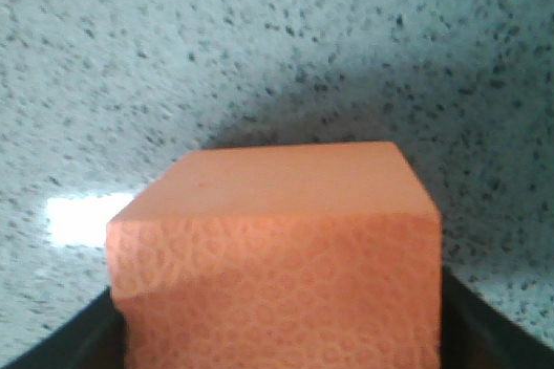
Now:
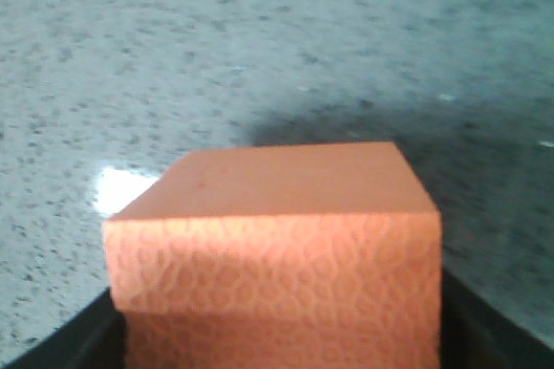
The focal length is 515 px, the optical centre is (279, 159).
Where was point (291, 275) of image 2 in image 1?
moved
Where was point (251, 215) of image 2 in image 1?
moved
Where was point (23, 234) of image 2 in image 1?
out of view
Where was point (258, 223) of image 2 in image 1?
moved
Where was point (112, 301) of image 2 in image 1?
on the gripper
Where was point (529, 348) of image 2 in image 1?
on the gripper
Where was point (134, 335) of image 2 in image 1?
on the gripper
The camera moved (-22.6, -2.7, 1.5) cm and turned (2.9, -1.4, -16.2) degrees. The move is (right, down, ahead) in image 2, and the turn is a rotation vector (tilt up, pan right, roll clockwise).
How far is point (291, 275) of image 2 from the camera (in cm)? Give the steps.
Match in image 1: it moved, so can't triangulate
Depth by eye ≈ 9.4 cm
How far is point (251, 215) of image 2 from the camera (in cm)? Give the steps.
Match in image 1: it moved, so can't triangulate
Depth by eye ≈ 9.3 cm
